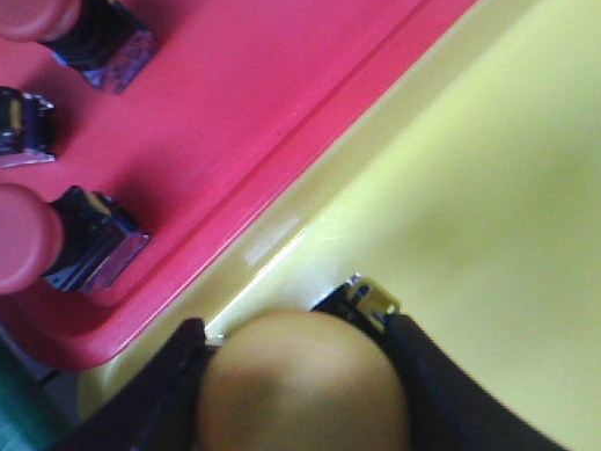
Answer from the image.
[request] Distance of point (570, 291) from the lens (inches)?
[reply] The depth is 9.4 inches.
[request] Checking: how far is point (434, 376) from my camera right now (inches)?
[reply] Depth: 3.5 inches.
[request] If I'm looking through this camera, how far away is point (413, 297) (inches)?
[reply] It's roughly 9.8 inches from the lens.
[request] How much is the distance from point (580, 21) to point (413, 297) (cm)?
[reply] Approximately 13.8 centimeters.
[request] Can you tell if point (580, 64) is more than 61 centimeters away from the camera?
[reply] No
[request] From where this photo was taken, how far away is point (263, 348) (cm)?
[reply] That's 9.6 centimeters.
